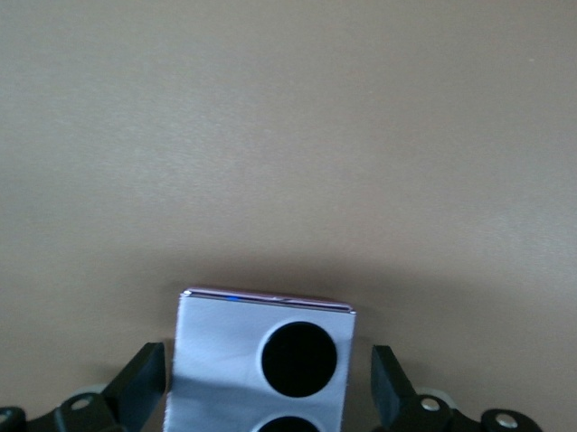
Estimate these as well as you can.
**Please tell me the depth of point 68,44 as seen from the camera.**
About 152mm.

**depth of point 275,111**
About 160mm.

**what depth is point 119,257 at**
About 155mm.

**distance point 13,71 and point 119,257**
About 91mm.

